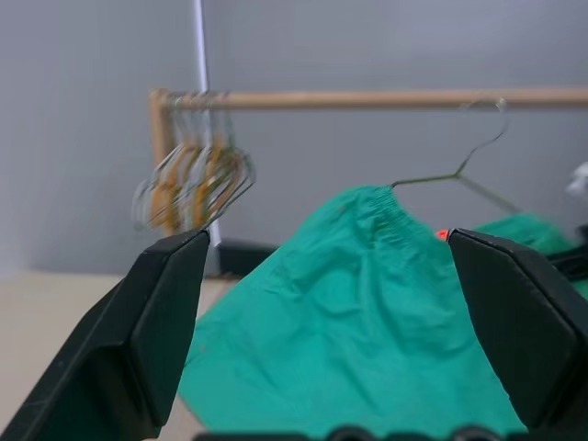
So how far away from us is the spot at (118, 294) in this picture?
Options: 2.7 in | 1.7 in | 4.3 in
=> 2.7 in
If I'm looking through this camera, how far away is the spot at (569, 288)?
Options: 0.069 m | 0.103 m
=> 0.069 m
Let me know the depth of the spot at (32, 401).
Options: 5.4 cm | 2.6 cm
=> 5.4 cm
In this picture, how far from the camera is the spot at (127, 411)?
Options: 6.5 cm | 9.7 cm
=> 6.5 cm
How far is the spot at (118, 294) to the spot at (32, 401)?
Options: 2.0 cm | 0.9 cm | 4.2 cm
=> 2.0 cm
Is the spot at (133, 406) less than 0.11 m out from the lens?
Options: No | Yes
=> Yes
